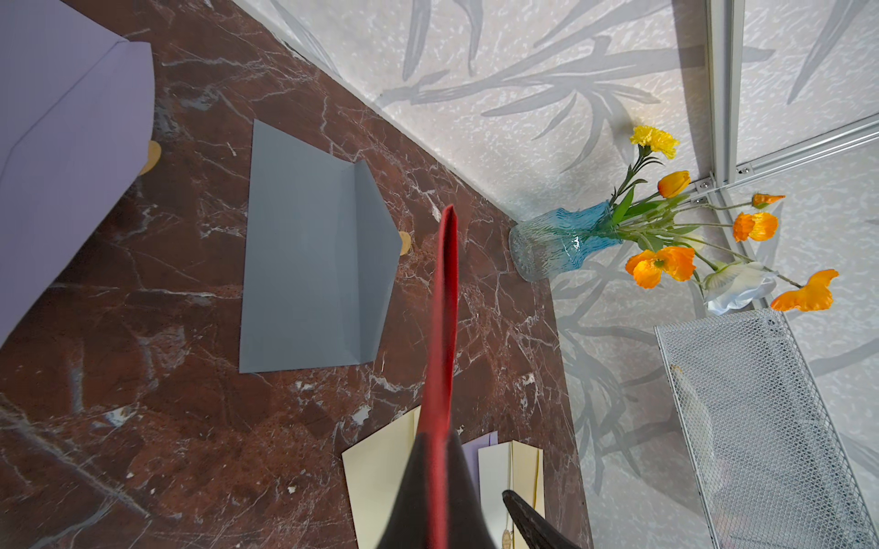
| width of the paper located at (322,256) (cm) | 14 |
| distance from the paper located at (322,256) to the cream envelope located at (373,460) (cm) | 20 |
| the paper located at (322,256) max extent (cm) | 22 |
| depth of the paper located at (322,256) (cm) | 31 |
